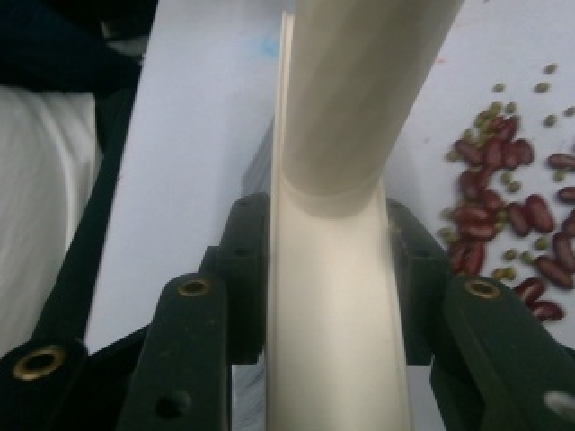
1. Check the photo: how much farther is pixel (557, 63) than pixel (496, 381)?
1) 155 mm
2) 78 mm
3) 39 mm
1) 155 mm
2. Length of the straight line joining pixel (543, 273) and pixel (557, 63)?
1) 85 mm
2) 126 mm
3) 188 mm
2) 126 mm
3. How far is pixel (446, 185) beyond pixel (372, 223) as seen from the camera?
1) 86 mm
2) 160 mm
1) 86 mm
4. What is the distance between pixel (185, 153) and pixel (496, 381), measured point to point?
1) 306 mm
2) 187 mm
2) 187 mm
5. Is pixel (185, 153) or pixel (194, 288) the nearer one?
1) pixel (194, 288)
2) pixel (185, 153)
1) pixel (194, 288)
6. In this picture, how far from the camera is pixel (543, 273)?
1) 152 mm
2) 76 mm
1) 152 mm
